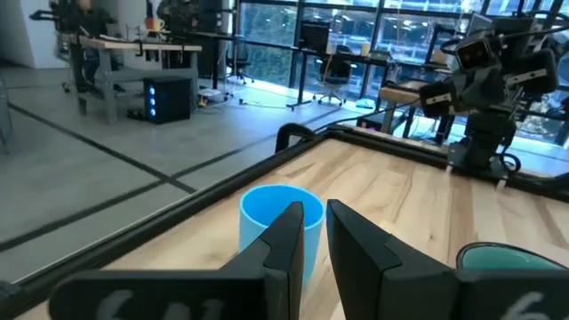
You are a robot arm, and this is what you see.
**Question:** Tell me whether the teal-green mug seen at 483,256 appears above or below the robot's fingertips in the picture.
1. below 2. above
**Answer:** 1.

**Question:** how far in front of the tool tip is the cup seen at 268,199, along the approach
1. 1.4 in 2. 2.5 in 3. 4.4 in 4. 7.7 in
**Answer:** 4.

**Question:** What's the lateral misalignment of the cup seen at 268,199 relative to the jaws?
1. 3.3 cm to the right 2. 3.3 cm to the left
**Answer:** 2.

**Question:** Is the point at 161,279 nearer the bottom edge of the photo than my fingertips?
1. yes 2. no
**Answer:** 1.

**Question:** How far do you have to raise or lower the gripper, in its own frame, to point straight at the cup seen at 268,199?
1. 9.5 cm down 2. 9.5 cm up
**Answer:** 1.

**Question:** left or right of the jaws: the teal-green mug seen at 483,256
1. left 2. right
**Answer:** 2.

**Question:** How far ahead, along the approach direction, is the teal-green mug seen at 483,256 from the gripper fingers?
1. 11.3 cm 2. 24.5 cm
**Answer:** 1.

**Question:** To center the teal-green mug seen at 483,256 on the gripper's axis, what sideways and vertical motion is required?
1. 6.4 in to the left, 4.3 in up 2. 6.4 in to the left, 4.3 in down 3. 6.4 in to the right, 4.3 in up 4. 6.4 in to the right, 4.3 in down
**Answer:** 4.

